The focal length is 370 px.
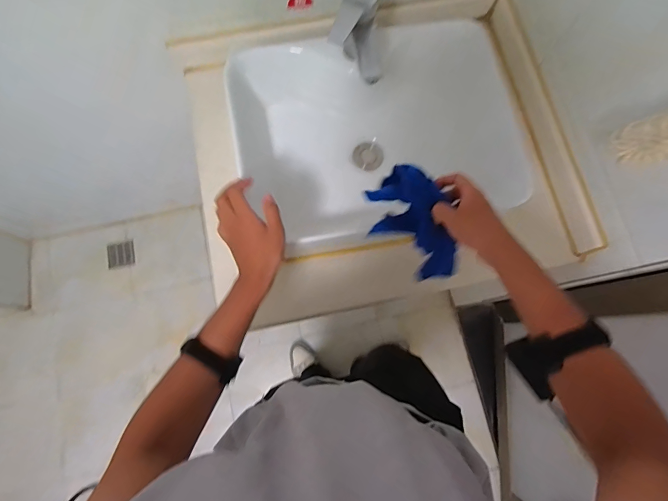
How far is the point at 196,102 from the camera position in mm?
780

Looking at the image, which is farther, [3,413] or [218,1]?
[3,413]

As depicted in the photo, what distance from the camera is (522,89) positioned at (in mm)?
800

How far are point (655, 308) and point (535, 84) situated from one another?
52.8 cm

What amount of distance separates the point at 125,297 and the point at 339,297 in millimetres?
1140

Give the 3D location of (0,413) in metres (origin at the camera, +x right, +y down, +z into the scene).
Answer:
(-1.225, 0.599, 1.371)

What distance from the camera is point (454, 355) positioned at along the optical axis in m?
1.416

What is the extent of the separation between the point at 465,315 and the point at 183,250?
1125mm

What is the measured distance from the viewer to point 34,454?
1.317 m

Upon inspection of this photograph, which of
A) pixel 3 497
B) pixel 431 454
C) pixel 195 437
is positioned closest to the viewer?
pixel 431 454

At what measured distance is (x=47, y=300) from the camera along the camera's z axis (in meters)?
1.430

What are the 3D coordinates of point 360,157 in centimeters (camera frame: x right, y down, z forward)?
(5.4, -18.7, 74.6)

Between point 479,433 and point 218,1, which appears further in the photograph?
point 479,433

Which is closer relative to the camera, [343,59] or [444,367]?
[343,59]

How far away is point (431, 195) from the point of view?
489 millimetres

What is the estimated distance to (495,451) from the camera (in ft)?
4.398

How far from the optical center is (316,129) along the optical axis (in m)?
0.710

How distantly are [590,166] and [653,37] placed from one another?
20.4cm

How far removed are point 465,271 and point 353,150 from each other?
2.699ft

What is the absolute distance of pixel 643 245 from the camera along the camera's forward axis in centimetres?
59.9

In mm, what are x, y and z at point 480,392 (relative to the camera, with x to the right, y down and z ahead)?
(547, 531, 1393)

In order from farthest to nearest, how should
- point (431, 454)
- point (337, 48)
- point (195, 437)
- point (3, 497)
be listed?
point (3, 497) → point (337, 48) → point (195, 437) → point (431, 454)

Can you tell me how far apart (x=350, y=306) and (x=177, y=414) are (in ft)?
1.163
